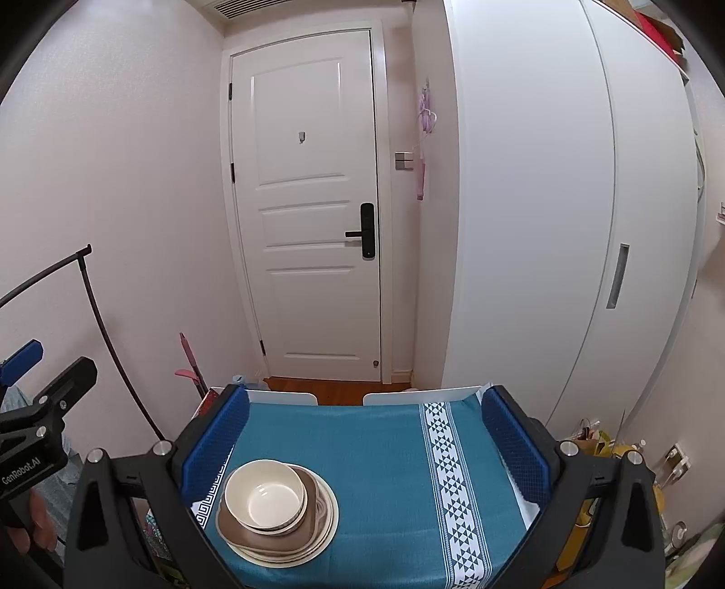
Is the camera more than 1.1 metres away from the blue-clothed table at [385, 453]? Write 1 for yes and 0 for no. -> 0
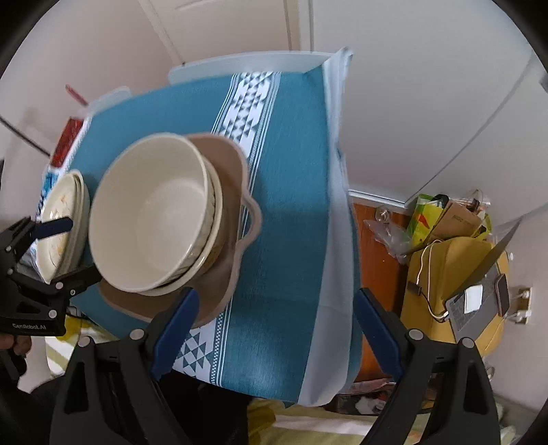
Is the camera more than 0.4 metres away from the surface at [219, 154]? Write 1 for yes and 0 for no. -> 0
